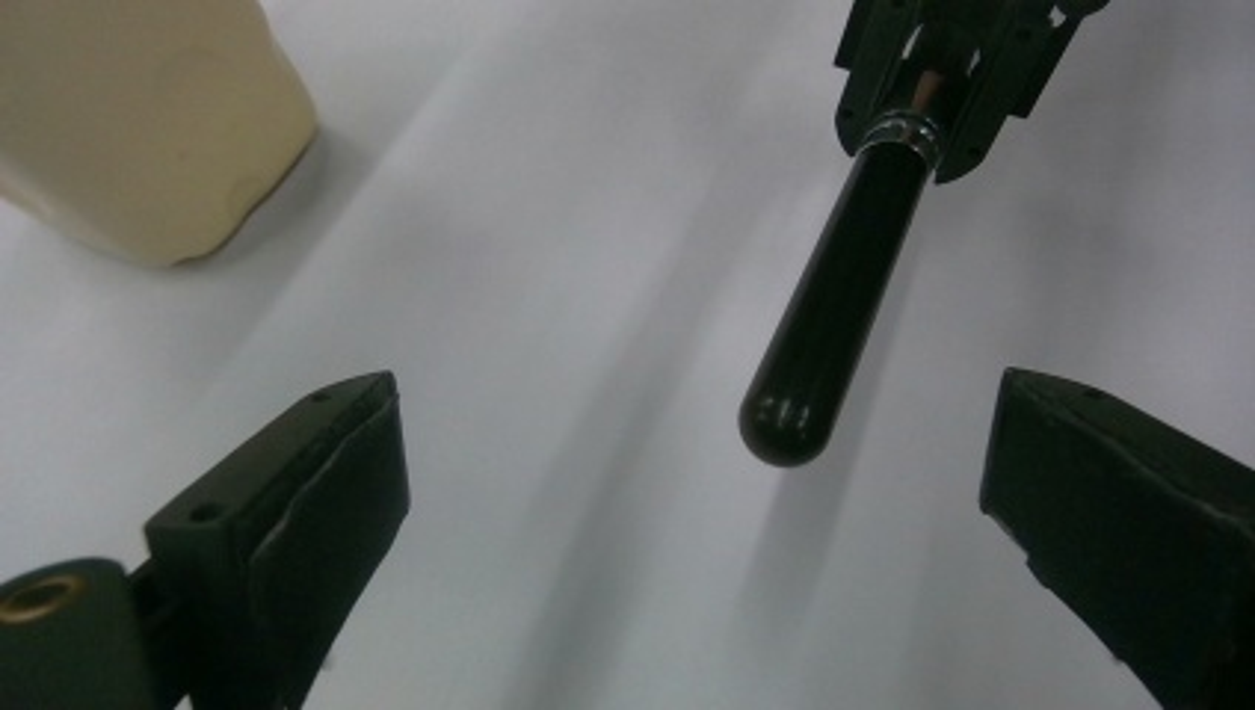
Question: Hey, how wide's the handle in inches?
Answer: 0.6 inches

